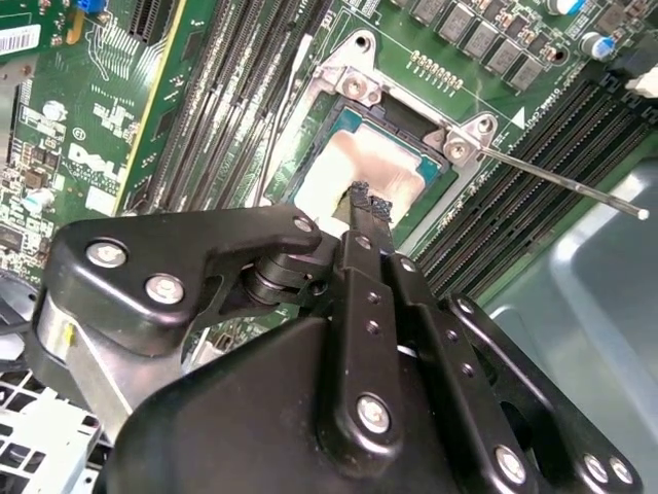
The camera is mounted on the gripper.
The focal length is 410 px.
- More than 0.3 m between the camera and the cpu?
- No.
